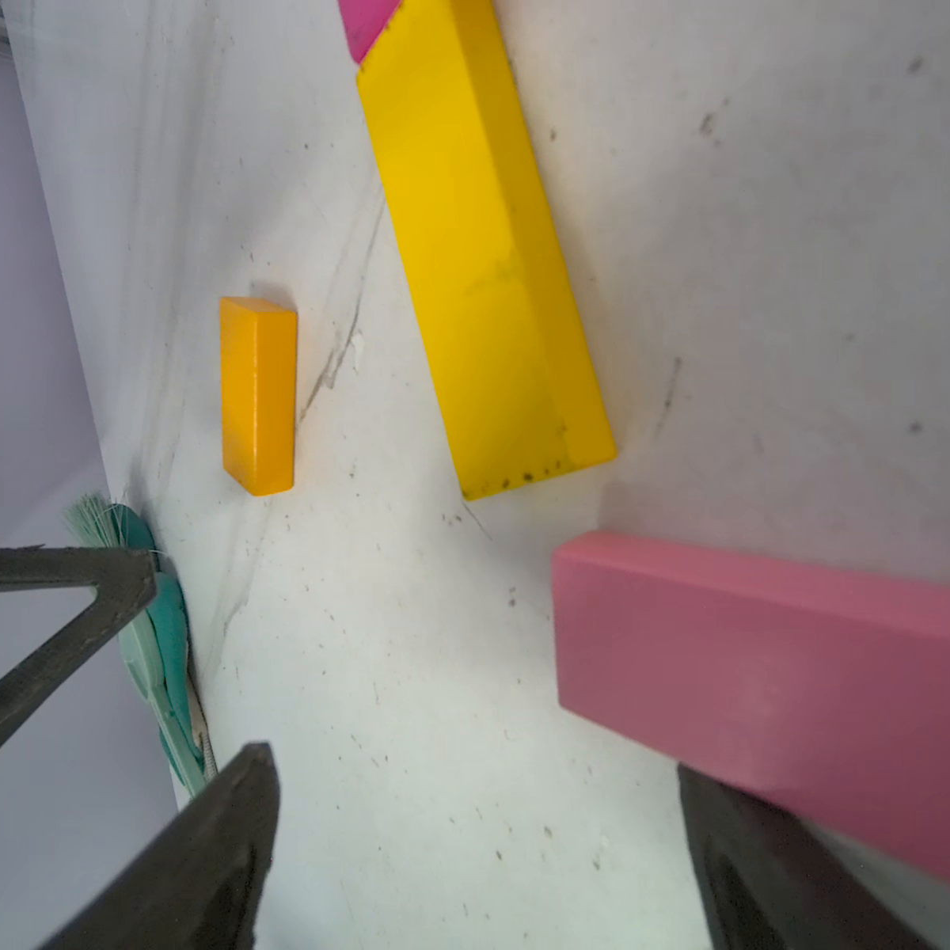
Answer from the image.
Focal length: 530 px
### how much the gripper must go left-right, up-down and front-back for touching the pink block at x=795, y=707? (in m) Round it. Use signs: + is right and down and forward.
(0.04, -0.03, -0.01)

